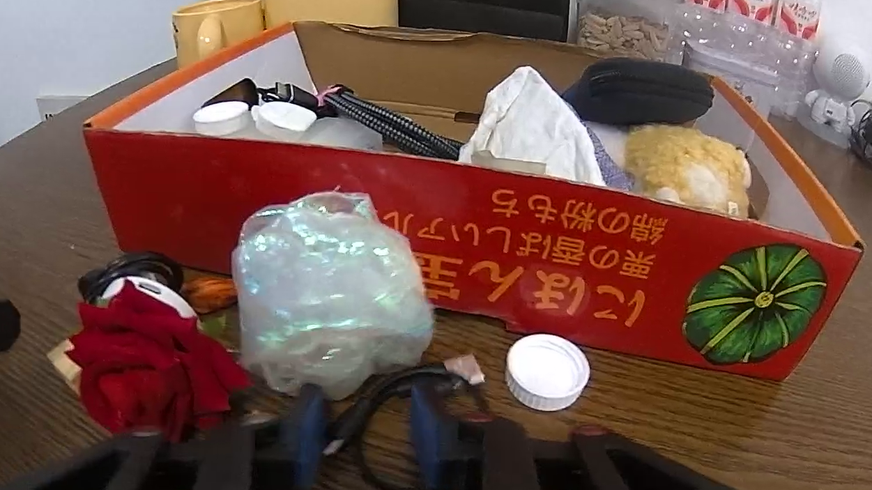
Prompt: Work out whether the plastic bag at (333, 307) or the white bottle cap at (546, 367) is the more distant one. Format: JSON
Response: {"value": "white bottle cap"}

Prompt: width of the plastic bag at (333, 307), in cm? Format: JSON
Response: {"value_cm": 5.5}

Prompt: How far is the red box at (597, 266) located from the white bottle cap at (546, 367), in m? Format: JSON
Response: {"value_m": 0.039}

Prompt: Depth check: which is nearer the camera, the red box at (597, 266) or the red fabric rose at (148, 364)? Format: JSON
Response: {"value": "red fabric rose"}

